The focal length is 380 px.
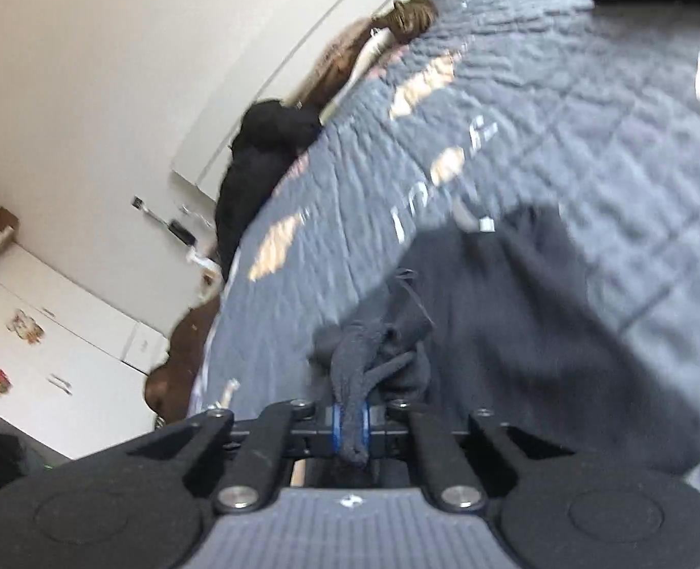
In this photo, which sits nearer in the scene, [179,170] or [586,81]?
[586,81]

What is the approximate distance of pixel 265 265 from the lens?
934mm

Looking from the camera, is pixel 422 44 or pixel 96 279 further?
pixel 96 279

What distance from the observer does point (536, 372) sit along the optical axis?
0.652 feet

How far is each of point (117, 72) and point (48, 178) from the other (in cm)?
80.9

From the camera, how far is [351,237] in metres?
0.60

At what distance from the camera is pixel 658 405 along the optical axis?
0.12 meters

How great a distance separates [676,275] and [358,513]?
0.23 m

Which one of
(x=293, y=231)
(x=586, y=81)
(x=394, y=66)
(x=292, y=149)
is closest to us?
(x=586, y=81)

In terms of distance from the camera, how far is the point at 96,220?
6.276ft

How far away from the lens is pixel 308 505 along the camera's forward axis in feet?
0.19

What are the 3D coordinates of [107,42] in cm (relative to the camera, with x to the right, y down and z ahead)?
(-121.2, -122.9, 133.1)

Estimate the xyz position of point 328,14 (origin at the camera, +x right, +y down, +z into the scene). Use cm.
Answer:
(-9.8, -121.5, 139.6)

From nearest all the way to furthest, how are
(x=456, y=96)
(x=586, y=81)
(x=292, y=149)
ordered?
(x=586, y=81) < (x=456, y=96) < (x=292, y=149)

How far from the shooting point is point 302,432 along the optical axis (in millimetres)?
92

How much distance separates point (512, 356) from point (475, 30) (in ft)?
2.59

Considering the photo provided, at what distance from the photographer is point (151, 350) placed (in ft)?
7.42

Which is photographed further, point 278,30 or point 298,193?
point 278,30

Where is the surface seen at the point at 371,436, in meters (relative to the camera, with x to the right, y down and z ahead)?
(0.006, 0.039, 0.094)

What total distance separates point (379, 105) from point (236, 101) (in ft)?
3.27

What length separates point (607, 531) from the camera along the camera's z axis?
0.132ft

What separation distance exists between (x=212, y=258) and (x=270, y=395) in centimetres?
156.7

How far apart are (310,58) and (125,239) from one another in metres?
1.49
